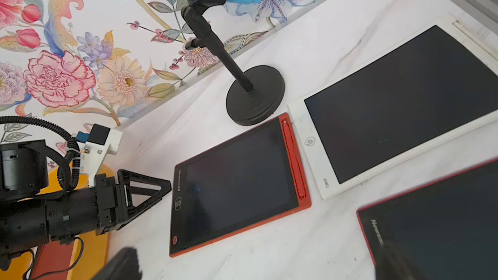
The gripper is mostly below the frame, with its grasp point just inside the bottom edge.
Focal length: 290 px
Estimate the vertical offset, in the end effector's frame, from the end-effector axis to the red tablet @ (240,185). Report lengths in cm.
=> 19.7 centimetres down
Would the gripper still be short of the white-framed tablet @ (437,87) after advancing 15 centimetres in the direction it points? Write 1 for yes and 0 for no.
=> 1
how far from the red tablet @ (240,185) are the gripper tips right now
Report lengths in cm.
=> 33.2 centimetres
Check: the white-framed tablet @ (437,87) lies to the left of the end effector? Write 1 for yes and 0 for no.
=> 0
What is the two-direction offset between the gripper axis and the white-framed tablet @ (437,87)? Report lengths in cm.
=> 22.5 centimetres right, then 5.0 centimetres down
